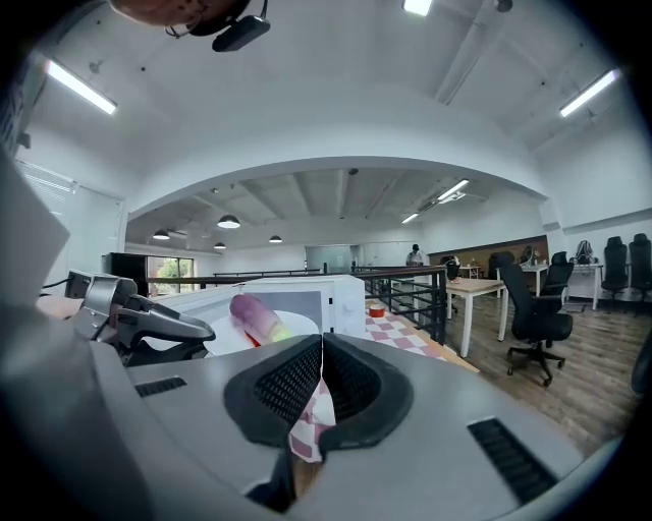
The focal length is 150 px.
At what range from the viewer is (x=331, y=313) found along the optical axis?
1.635 ft

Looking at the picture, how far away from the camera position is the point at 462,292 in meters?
1.185

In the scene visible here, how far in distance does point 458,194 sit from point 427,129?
300.9 centimetres

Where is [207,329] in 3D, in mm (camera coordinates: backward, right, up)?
(-141, -133, -80)

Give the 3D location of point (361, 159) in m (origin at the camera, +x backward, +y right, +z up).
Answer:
(-1.456, 0.388, 1.063)

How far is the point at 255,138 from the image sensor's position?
4.815ft

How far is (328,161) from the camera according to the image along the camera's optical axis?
1.485m

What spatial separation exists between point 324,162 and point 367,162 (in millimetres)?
473

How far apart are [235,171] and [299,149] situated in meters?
0.748

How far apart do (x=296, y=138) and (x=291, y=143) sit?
0.089 metres

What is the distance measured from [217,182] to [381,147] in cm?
198.1

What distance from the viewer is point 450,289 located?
135.0 cm

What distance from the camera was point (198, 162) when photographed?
1.498 m

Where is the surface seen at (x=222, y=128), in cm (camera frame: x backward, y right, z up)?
(-149.7, -139.4, 178.1)

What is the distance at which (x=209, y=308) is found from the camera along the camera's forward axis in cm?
39.9

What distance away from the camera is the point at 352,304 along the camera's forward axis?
491 mm

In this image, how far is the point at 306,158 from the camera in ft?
4.673

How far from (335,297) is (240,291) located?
33.5 centimetres
